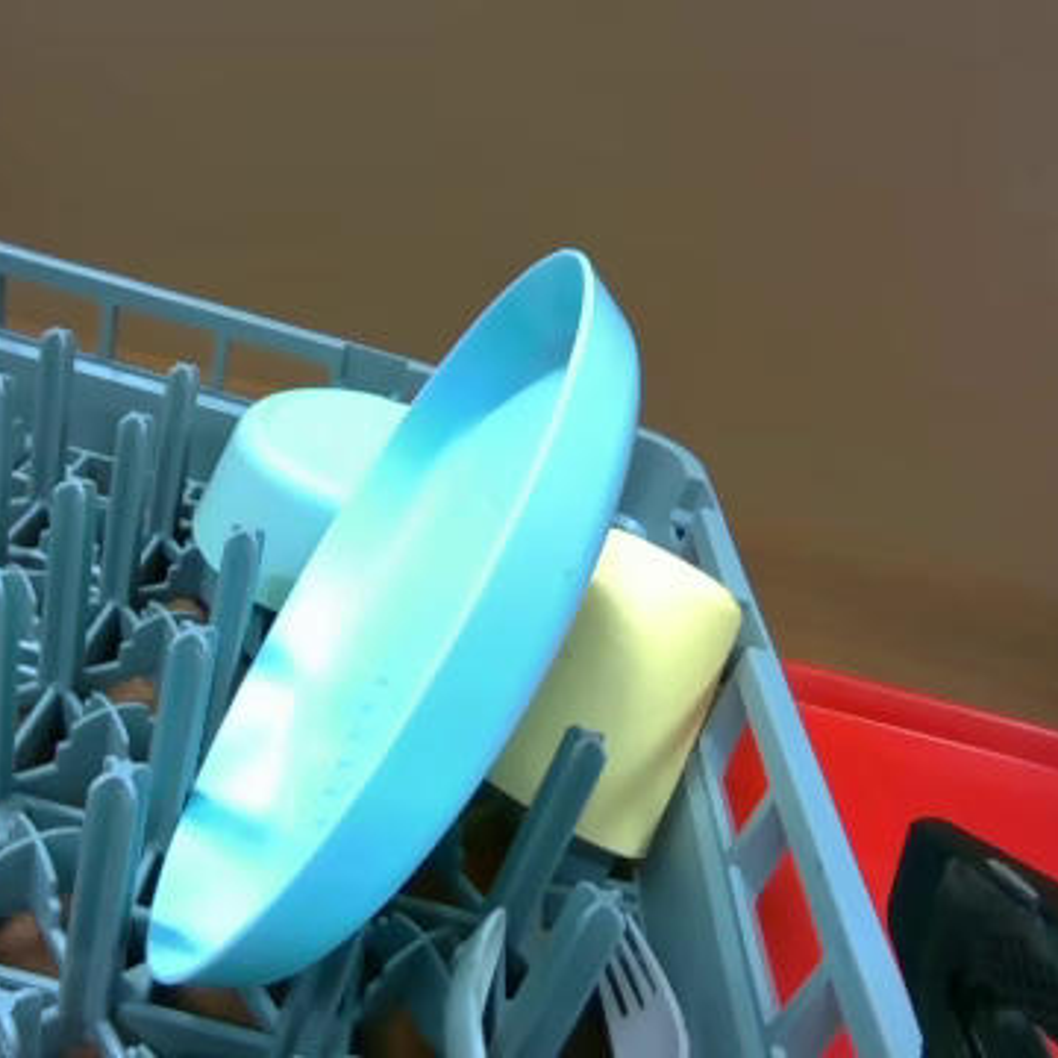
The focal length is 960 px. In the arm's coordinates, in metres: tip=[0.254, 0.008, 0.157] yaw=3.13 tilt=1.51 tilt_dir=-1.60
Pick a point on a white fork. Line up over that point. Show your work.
White fork: pixel (627, 985)
Where the gripper would land: below the picture
Gap right in the picture ≈ 0.101 m
Gap up in the picture ≈ 0.108 m
Picture right, in the arm's axes = (cos(yaw), sin(yaw)) = (cos(3.13), sin(3.13)) = (-1.000, 0.012)
Picture up, in the arm's axes = (-sin(yaw), cos(yaw)) = (-0.012, -1.000)
Move = gap right × picture right + gap up × picture up = 0.101 × (-1.000, 0.012) + 0.108 × (-0.012, -1.000) = (-0.102, -0.107) m
New position = tip + move = (0.254, 0.008) + (-0.102, -0.107) = (0.152, -0.099) m
Distance to move = √((-0.102)² + (-0.107)²) = 0.148 m
Lined up before the move (within 0.02 m)? 0.148 ≥ 0.02, so no
